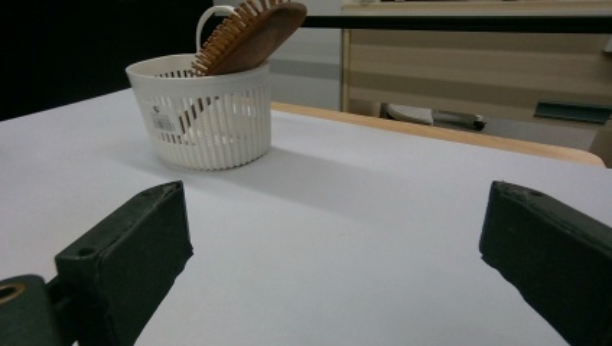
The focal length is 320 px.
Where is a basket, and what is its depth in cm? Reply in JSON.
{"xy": [205, 111], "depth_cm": 30.2}
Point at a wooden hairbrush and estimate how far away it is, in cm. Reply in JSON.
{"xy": [246, 39], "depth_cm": 26.1}
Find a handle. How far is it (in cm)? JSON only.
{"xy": [201, 23], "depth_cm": 37.5}
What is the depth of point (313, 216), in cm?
26.1
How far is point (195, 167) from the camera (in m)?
0.333
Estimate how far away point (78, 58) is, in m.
1.294
